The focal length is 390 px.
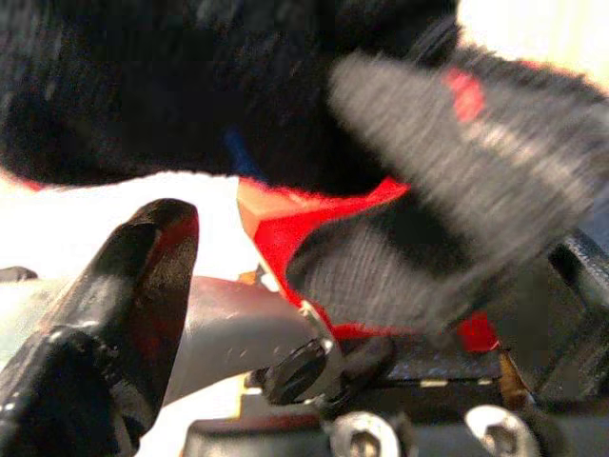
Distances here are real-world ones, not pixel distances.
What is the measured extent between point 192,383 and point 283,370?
110 mm

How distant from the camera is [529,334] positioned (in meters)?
0.074

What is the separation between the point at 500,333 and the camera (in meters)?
0.084

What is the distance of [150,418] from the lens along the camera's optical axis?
0.067 m

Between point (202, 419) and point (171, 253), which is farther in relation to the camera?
point (171, 253)

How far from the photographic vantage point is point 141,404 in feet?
0.211

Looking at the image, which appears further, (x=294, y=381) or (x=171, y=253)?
(x=294, y=381)

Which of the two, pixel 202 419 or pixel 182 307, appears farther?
pixel 182 307

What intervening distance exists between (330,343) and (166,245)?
12.99 inches

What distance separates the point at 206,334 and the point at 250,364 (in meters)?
0.068

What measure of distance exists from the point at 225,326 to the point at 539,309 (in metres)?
0.239

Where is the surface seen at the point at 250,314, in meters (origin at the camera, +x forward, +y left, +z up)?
(0.303, 0.043, -0.070)

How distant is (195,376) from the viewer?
274 mm

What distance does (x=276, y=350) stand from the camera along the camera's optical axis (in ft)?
1.109

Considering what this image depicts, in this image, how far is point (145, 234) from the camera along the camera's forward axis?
73 mm

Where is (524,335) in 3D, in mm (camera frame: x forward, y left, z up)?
(75, -43, -22)

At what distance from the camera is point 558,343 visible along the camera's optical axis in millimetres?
68

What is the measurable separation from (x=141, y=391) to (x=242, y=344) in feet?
0.803

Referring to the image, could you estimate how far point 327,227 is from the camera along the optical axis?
90 mm

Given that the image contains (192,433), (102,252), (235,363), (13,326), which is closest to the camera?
(192,433)

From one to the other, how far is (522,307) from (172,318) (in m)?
0.068

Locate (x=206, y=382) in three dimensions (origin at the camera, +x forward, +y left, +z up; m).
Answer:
(0.287, 0.073, -0.117)

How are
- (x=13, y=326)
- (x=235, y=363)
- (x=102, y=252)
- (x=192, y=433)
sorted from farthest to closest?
(x=235, y=363), (x=13, y=326), (x=102, y=252), (x=192, y=433)
